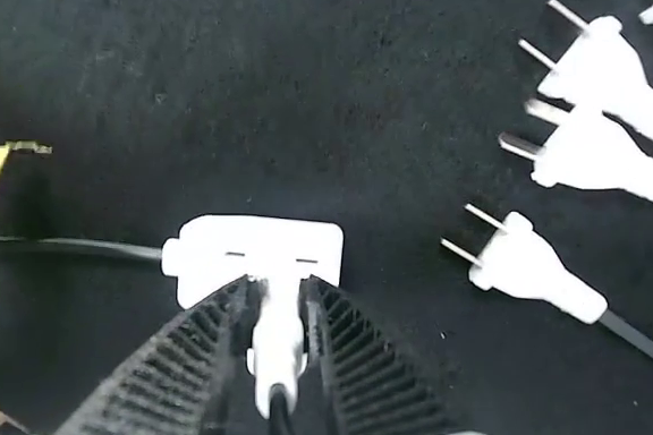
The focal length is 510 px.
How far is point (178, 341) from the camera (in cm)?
10.5
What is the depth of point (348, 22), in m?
0.148
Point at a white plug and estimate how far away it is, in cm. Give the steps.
Position in the image: (517, 263)
Edge pixels: (502, 291), (549, 245)
Size in the image = sqrt((549 - 502)^2 + (291 - 245)^2) = 66 px
Real size: about 2.0 cm
Distance from the camera = focal length * real size / size in the image = 510 * 2.0 / 66 = 15.5 cm
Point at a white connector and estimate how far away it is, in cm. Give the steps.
Position in the image: (590, 153)
Edge pixels: (583, 189), (596, 109)
Size in the image = sqrt((596 - 583)^2 + (189 - 109)^2) = 81 px
Real size: about 2.3 cm
Distance from the camera = focal length * real size / size in the image = 510 * 2.3 / 81 = 14.5 cm
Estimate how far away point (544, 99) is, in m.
0.150
